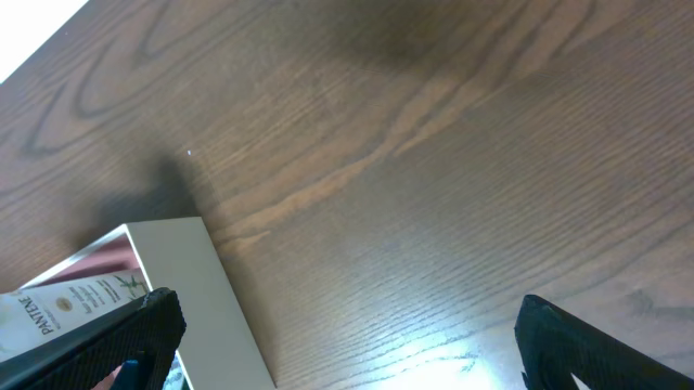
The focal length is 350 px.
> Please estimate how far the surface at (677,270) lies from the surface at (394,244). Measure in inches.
8.0 in
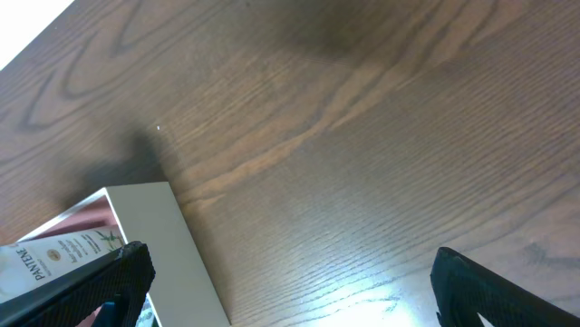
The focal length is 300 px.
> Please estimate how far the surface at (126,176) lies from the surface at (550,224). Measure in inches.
18.1 in
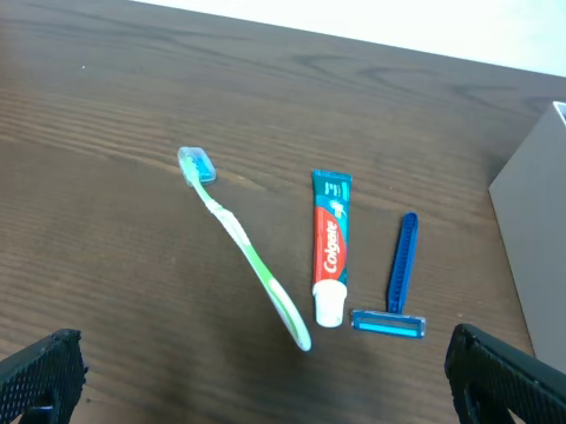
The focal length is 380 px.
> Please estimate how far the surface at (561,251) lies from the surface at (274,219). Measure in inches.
7.5 in
